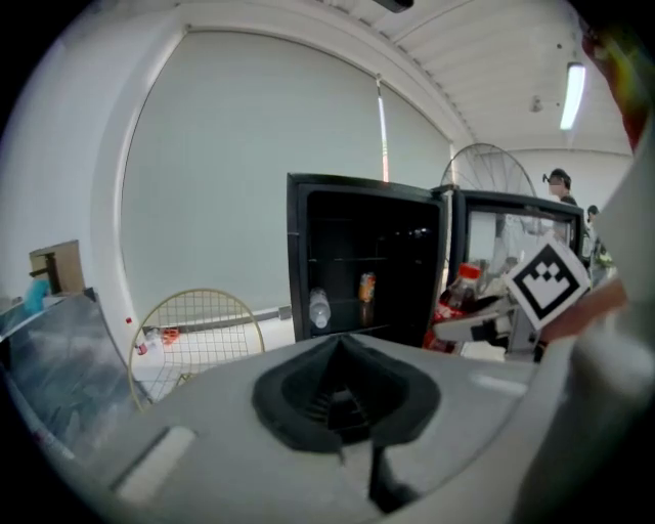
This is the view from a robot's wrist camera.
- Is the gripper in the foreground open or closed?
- The black jaws in the foreground look closed, coming together at their tips.
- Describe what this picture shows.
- A wide-angle view over a gripper shows a small black fridge with its door open and a few drinks inside, a red-capped bottle of dark drink and a black-and-white square marker to the right, and people in the background of a white room.
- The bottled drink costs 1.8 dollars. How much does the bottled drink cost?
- 1.8 dollars
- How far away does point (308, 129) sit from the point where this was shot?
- Roughly 81.0 cm from the viewpoint.
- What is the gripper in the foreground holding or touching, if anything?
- Nothing can be seen held between the black jaws in the foreground.
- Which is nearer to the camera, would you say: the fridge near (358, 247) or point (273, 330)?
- The fridge near (358, 247), by the look of it.
